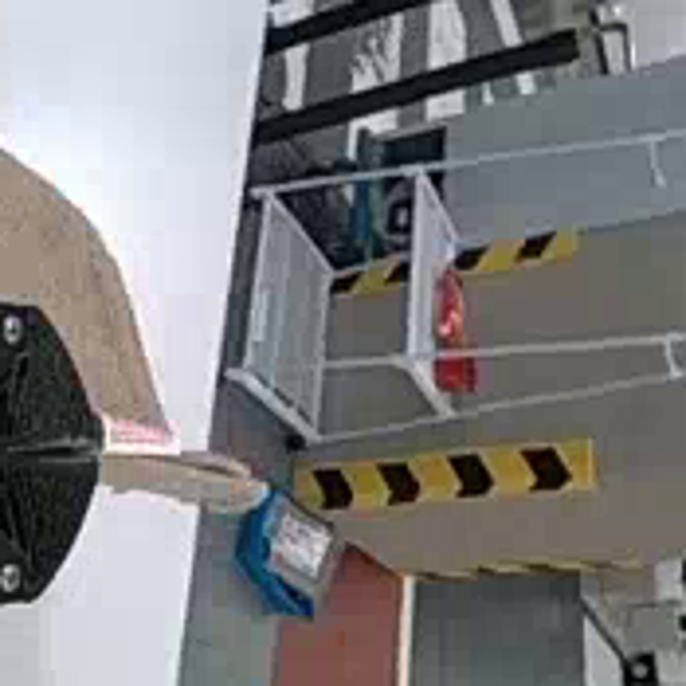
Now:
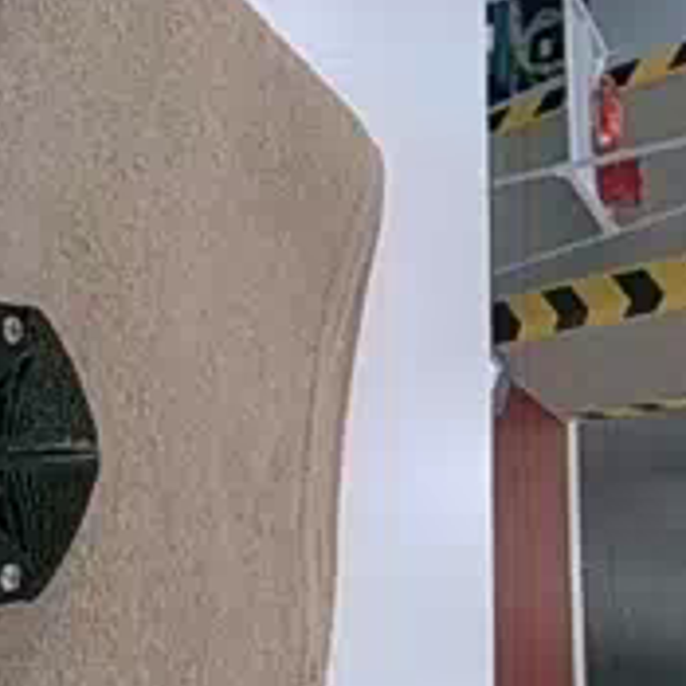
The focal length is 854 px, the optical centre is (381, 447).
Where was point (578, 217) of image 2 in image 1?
[413, 399]
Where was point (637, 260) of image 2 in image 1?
[470, 444]
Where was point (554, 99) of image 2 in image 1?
[403, 274]
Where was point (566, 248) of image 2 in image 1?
[400, 426]
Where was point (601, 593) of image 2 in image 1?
out of view
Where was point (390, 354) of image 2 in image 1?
out of view
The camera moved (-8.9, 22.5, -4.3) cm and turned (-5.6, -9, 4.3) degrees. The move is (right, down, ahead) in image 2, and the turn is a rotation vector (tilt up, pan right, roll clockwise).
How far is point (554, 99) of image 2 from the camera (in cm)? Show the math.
Match in image 1: (403, 274)
Lens distortion: small
With the camera's turn undone = (403, 274) rotated by (5.6, 9, -4.3) degrees = (524, 175)
Shift in y = 175 - 99 = 76 px
Pixels from centre = 175 - 447 = -272 px
Depth = (focal length × move down - pixels from centre × move ahead) / shift = (854 × 22.5 - (-272) × (-4.3)) / 76 = (19215 - 1169.6) / 76 = 18045.4 / 76 = 237.4 cm
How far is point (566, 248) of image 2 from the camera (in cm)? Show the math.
Match in image 1: (400, 426)
Lens distortion: small
With the camera's turn undone = (400, 426) rotated by (5.6, 9, -4.3) degrees = (532, 334)
Shift in y = 334 - 248 = 86 px
Pixels from centre = 334 - 447 = -113 px
Depth = (focal length × move down - pixels from centre × move ahead) / shift = (854 × 22.5 - (-113) × (-4.3)) / 86 = (19215 - 485.9) / 86 = 18729.1 / 86 = 217.8 cm
